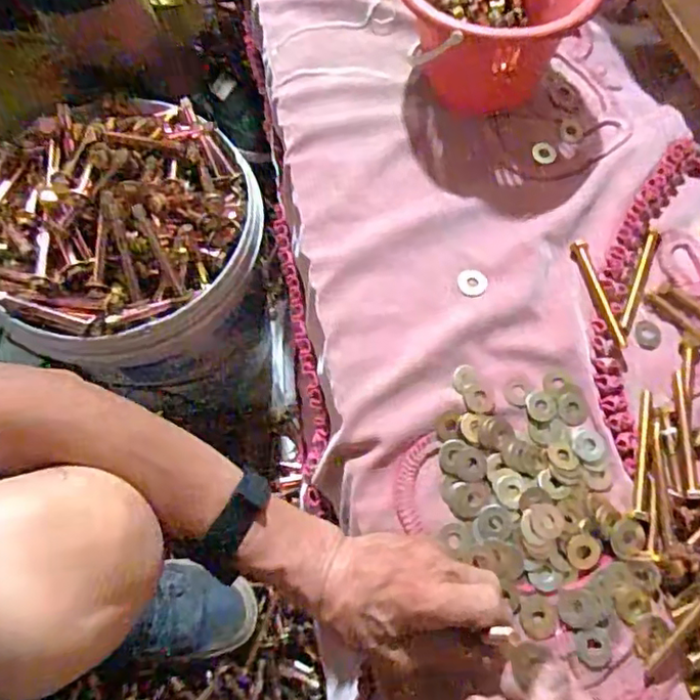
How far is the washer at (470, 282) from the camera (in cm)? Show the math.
Opposite edges: (457, 283), (488, 283)
Physical size ≈ 2.7 cm
Apparent size = 488 − 457 = 31 px
Focal length ≈ 620 px
Depth = focal length × physical size ÷ apparent size = 620 × 2.7 ÷ 31 = 54.0 cm
